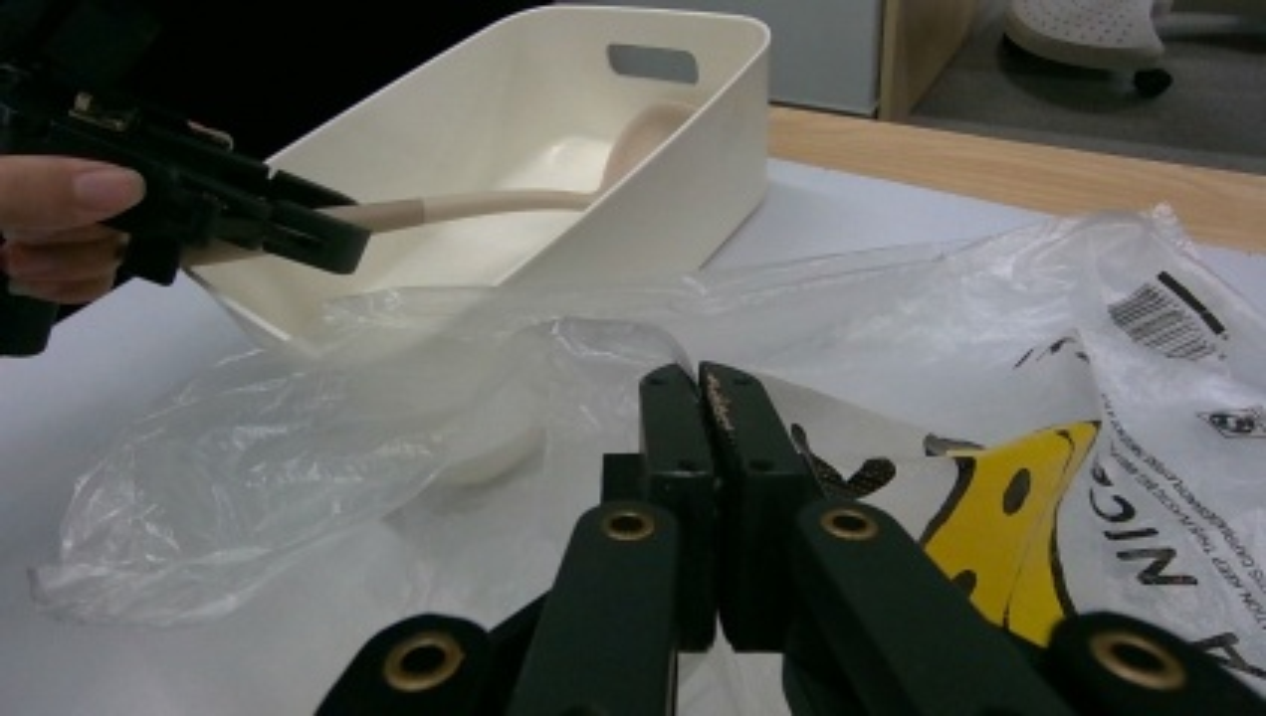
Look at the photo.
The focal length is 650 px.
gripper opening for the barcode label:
0.034m
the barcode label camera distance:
0.258m
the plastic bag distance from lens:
0.269m
